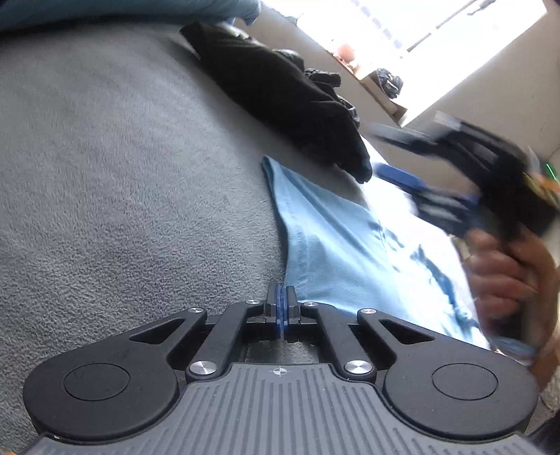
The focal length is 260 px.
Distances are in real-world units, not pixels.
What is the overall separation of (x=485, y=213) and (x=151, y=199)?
0.216 m

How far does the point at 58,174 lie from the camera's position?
8.8 centimetres

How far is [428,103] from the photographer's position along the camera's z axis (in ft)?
4.107

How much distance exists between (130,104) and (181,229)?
0.104 meters

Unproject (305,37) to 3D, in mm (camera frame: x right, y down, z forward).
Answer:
(121, -957, 1038)

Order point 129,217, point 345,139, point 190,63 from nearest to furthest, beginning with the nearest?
point 129,217, point 190,63, point 345,139

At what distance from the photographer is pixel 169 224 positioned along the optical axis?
12.5cm

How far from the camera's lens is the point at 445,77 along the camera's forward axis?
3.943ft

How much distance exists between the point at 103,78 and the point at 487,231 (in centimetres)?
29.7

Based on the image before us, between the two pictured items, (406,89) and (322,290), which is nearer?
(322,290)

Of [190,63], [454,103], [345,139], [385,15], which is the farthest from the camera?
[385,15]

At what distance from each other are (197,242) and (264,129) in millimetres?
180

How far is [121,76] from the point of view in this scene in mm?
152

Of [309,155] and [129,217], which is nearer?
[129,217]

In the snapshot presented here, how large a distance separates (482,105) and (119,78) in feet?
6.058

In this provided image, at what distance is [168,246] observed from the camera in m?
0.118

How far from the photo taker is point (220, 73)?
10.18 inches

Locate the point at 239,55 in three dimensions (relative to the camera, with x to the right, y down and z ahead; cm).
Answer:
(-4.7, -19.8, 24.7)

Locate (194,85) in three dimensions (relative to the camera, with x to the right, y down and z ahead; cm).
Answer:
(-8.6, -14.3, 22.0)

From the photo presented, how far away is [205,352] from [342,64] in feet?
4.706

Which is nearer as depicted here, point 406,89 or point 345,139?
point 345,139

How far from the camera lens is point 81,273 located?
0.080 meters

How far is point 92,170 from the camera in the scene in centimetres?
10.4
